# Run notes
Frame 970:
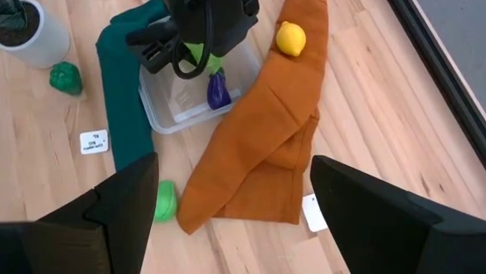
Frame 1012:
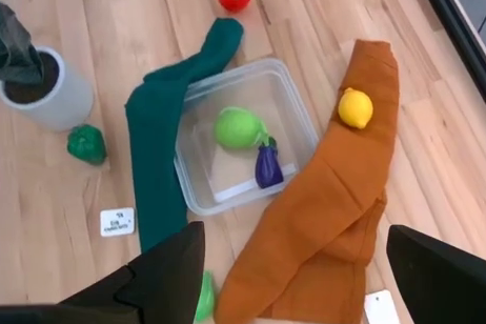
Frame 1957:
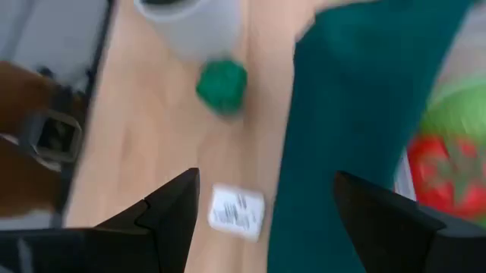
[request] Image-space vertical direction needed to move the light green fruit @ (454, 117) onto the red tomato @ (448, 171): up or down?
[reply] down
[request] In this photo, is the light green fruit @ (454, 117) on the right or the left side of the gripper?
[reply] right
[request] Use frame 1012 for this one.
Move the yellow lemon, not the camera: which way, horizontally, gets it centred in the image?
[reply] left
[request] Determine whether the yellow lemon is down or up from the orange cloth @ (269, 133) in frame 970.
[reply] up
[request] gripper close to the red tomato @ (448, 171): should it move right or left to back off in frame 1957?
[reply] left
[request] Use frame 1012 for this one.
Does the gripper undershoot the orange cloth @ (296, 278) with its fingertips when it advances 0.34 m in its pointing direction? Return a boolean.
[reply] false
